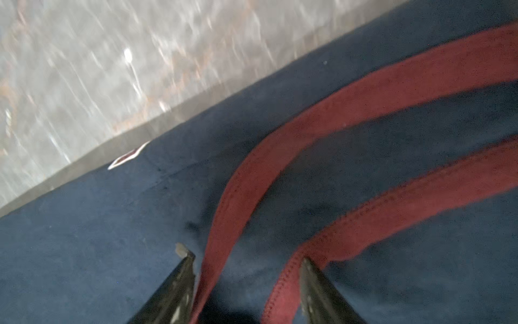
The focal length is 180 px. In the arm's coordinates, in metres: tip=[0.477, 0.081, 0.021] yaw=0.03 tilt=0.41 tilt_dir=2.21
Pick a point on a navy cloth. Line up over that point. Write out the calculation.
Navy cloth: pixel (89, 257)
Where the gripper would land: (248, 258)
Offset right in the image ~ -0.117 m
Offset up in the image ~ -0.018 m
Image right, in the arm's axes = (cos(yaw), sin(yaw)) = (cos(0.03), sin(0.03)) = (1.000, 0.030)
Image up, in the arm's axes = (-sin(yaw), cos(yaw)) = (-0.030, 1.000)
Move = offset right * image right + offset up * image up = -0.117 * (1.000, 0.030) + (-0.018) * (-0.030, 1.000) = (-0.116, -0.022) m
New position = tip + move = (0.477, 0.081) + (-0.116, -0.022) = (0.361, 0.059) m
Length of the move = sqrt((-0.116)**2 + (-0.022)**2) = 0.118 m
Lined up before the move (within 0.02 m)? 0.118 >= 0.02, so no
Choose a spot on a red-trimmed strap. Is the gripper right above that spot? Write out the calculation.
Red-trimmed strap: pixel (411, 81)
Where the gripper would land: (248, 258)
Offset right in the image ~ 0.064 m
Offset up in the image ~ 0.081 m
Image right, in the arm's axes = (cos(yaw), sin(yaw)) = (cos(0.03), sin(0.03)) = (1.000, 0.030)
Image up, in the arm's axes = (-sin(yaw), cos(yaw)) = (-0.030, 1.000)
Move = offset right * image right + offset up * image up = 0.064 * (1.000, 0.030) + 0.081 * (-0.030, 1.000) = (0.062, 0.083) m
New position = tip + move = (0.477, 0.081) + (0.062, 0.083) = (0.539, 0.164) m
Length of the move = sqrt(0.062**2 + 0.083**2) = 0.104 m
Lined up (within 0.02 m)? 0.104 >= 0.02, so no
